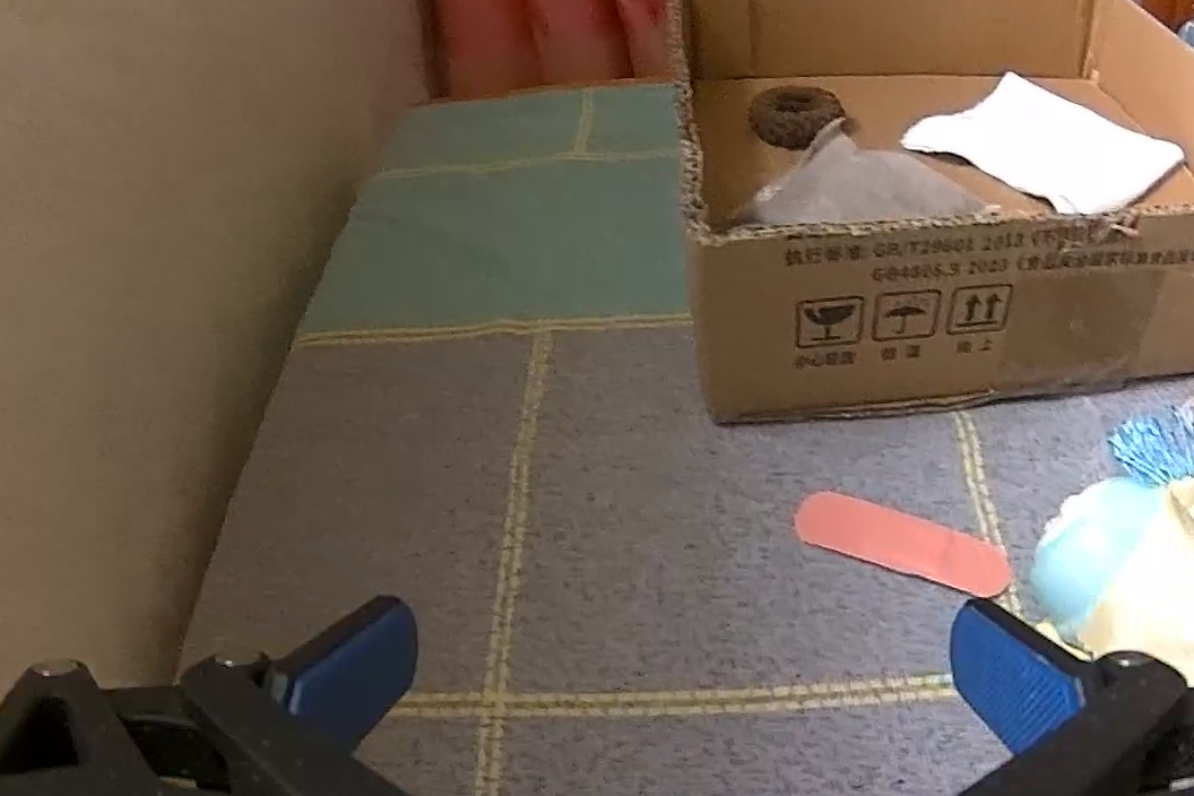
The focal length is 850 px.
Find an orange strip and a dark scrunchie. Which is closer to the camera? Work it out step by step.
Orange strip: at (903, 539), depth: about 24.5 cm
Dark scrunchie: at (790, 111), depth: about 37.9 cm
Depths: 24.5 < 37.9
Closer to the camera: orange strip
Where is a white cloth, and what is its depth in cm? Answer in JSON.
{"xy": [1045, 138], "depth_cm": 36.3}
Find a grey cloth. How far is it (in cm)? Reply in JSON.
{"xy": [851, 184], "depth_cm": 30.9}
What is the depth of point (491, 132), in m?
0.43
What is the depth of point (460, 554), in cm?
25.2
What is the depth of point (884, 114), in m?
0.40
